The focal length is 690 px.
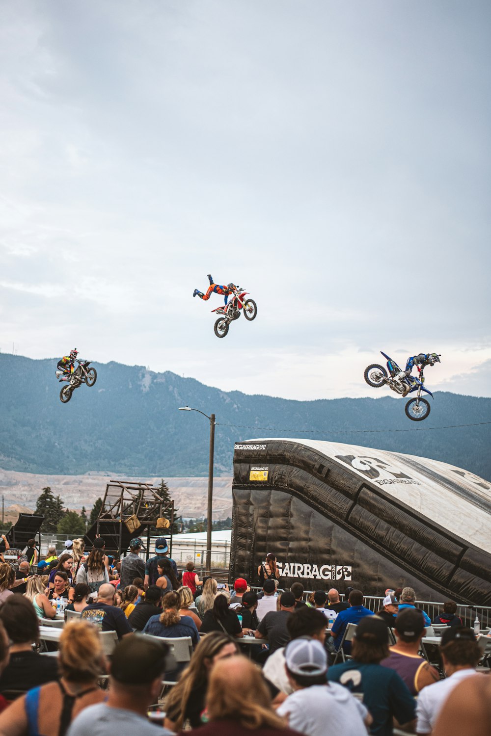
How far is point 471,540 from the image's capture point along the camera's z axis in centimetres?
1574

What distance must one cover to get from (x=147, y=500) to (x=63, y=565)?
18.4 meters

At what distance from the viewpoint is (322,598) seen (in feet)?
32.4

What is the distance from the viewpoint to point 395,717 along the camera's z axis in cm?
471

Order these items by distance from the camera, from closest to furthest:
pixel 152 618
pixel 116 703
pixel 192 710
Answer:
1. pixel 116 703
2. pixel 192 710
3. pixel 152 618

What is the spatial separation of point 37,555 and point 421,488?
63.8 feet

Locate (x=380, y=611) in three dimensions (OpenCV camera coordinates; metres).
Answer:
(1.86, 3.35, 9.44)

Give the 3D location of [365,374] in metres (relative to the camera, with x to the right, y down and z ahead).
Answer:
(3.46, 0.19, 19.88)

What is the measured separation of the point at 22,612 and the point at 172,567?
22.5 feet

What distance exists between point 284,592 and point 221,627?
3.18 feet

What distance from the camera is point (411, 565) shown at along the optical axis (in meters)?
16.1

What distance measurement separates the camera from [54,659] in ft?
15.1

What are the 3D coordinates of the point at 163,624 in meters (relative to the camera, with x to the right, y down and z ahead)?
(-0.90, 2.80, 7.49)

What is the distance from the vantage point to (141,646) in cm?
349

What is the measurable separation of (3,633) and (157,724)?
4.21 ft

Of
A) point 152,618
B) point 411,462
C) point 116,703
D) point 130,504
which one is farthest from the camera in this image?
point 130,504

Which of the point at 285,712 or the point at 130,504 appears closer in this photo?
the point at 285,712

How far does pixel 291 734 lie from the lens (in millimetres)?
3092

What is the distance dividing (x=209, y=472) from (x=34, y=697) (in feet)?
88.4

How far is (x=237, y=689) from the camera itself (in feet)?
10.5

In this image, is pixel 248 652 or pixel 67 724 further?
pixel 248 652

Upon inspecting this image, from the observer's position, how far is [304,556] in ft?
57.4

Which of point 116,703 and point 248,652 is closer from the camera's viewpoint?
point 116,703
